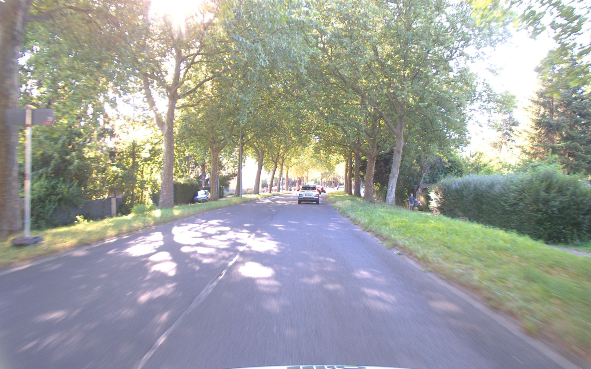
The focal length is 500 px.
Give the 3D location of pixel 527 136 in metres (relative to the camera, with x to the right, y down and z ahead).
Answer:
(24.92, -4.69, 54.62)

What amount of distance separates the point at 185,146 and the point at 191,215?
63.3 ft

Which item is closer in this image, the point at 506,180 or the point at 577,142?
the point at 506,180

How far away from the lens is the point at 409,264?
9780 mm

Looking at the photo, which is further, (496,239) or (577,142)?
(577,142)

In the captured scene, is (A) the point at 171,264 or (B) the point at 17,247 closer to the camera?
(A) the point at 171,264

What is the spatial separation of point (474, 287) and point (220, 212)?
21.4 metres

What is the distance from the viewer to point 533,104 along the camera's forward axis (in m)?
56.3

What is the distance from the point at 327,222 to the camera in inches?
826

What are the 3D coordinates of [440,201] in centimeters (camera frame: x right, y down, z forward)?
(1039, 145, 3693)

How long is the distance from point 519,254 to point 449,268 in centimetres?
197

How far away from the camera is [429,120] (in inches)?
1516

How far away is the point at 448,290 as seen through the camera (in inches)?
288

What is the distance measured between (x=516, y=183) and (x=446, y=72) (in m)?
10.3

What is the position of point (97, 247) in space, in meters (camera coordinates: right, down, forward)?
(-4.79, 1.49, 11.72)

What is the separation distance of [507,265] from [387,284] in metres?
2.32

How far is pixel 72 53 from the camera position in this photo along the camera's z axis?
52.1ft

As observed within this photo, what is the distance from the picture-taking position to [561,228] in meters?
21.6

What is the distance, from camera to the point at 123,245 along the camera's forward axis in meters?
12.2

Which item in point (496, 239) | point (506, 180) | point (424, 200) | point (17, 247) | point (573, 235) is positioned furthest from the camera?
point (424, 200)

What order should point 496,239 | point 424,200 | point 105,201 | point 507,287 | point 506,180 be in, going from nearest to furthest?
point 507,287, point 496,239, point 506,180, point 105,201, point 424,200

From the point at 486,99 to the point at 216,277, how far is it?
29.2m

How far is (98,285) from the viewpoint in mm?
7422
